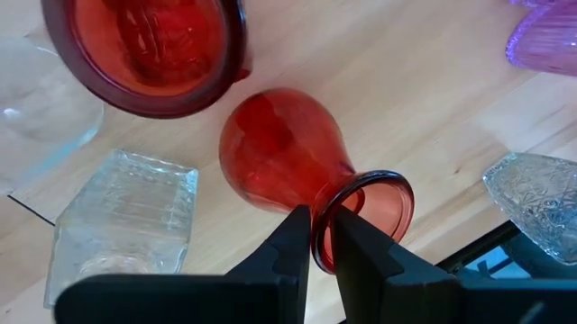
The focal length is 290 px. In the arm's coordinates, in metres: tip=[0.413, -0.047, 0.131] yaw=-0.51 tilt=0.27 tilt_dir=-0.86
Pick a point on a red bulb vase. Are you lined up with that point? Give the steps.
Red bulb vase: pixel (288, 157)
Spot straight below the gripper: (270, 134)
Error right in the image ≈ -0.004 m
Error up in the image ≈ 0.011 m (measured in the arm's xy plane; from this camera angle, the point appears below the landing spot)
Image right, in the arm's axes = (cos(yaw), sin(yaw)) = (cos(-0.51), sin(-0.51)) = (0.873, -0.488)
Image up, in the arm's axes = (-sin(yaw), cos(yaw)) = (0.488, 0.873)
Move = error right × image right + error up × image up = -0.004 × (0.873, -0.488) + 0.011 × (0.488, 0.873) = (0.002, 0.012) m
New position = tip + move = (0.413, -0.047) + (0.002, 0.012) = (0.415, -0.035) m
Distance to move = √(0.002² + 0.012²) = 0.012 m
Lined up (within 0.02 m)? 0.012 < 0.02, so yes
